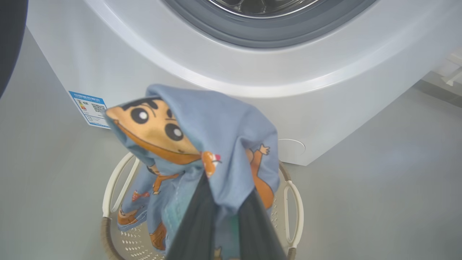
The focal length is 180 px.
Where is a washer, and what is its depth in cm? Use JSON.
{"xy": [318, 59], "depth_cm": 26.4}
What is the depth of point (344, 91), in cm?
28.6
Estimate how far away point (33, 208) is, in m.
0.319
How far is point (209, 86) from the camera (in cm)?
30.3
